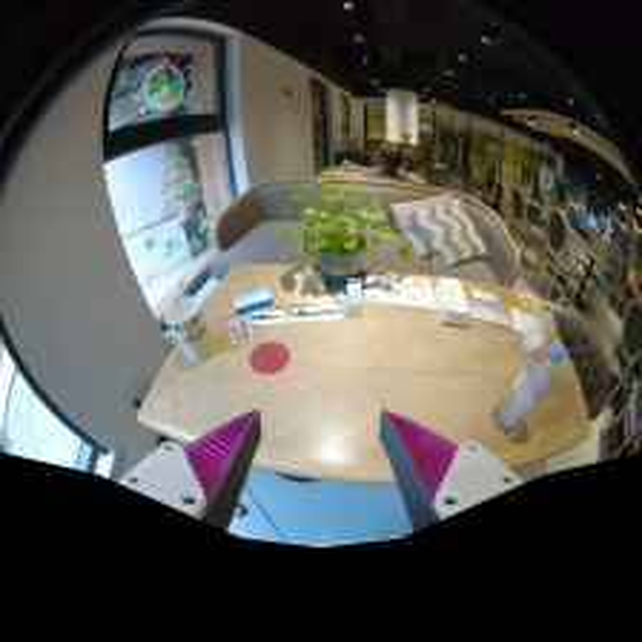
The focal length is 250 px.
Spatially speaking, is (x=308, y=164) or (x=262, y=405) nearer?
(x=262, y=405)

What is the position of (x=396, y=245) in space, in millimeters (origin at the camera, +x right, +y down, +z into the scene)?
(438, -440, 1387)

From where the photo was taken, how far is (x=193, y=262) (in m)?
1.414

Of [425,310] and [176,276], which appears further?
[176,276]

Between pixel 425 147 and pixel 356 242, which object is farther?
pixel 425 147

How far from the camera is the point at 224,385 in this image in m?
0.488

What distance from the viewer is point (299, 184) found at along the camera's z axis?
1480 millimetres

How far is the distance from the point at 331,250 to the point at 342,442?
467 millimetres

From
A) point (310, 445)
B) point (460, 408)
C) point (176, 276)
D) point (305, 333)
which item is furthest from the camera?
point (176, 276)

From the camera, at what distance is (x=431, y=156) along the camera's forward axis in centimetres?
444.5

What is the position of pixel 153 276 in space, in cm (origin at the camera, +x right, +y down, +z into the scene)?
(-88.8, -22.6, 108.0)

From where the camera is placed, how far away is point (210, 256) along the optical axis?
5.229 feet

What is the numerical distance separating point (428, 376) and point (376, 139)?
457.4cm

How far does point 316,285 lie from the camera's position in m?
0.705

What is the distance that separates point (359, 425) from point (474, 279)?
3.683 feet

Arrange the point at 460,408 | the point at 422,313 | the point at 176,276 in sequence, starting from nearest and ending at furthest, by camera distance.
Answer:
the point at 460,408 < the point at 422,313 < the point at 176,276

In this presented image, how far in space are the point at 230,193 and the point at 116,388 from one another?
1.597 meters

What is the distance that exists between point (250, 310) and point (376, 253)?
87.9 cm

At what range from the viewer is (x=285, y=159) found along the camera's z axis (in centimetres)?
223.3

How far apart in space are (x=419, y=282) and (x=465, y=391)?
0.402m

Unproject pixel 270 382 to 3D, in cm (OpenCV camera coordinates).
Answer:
(-10.6, 12.8, 49.3)

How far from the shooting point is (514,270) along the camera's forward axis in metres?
1.038

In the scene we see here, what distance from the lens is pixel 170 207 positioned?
1099mm
